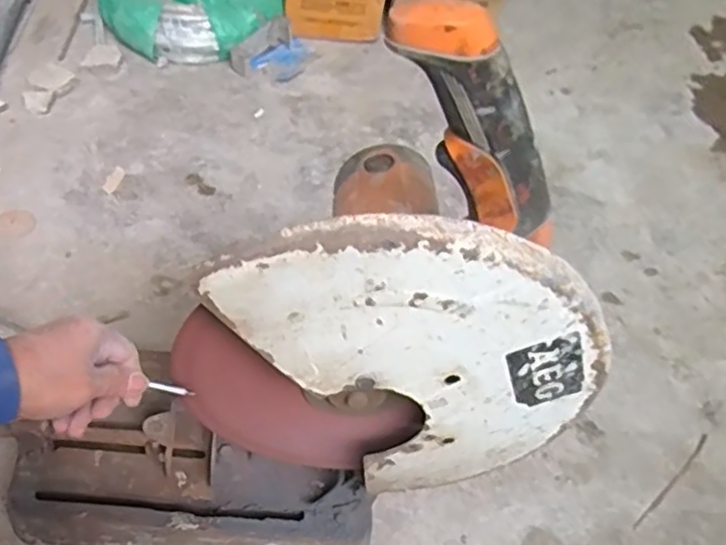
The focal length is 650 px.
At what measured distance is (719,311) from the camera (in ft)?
4.048

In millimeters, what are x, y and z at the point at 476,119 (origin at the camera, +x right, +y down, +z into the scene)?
(64, -89, 447)

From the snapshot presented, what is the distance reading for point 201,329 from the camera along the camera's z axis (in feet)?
1.612

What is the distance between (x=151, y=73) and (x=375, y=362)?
46.95 inches

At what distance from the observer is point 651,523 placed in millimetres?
928

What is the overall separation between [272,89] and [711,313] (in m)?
0.935

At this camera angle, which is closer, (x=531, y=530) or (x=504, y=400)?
(x=504, y=400)

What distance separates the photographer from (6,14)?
56.40 inches

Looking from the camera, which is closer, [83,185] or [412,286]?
[412,286]

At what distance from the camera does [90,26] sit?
150.9 cm

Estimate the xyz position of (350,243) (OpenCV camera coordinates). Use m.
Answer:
(-0.011, -0.015, 0.406)

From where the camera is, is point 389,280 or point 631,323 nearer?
point 389,280

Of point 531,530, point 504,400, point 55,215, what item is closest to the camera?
point 504,400

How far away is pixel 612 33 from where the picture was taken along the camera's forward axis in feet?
6.144

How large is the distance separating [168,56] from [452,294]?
48.68 inches

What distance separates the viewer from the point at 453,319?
44.9cm

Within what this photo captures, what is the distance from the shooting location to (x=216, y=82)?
1.452 m

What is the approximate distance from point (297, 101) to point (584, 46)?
766 mm

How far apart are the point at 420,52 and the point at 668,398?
2.806ft

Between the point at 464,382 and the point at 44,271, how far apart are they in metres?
0.811

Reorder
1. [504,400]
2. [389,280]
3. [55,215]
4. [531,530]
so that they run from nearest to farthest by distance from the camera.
[389,280] → [504,400] → [531,530] → [55,215]

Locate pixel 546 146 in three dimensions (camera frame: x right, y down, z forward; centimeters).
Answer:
(35.9, -24.1, 152.2)

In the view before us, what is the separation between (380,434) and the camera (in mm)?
604
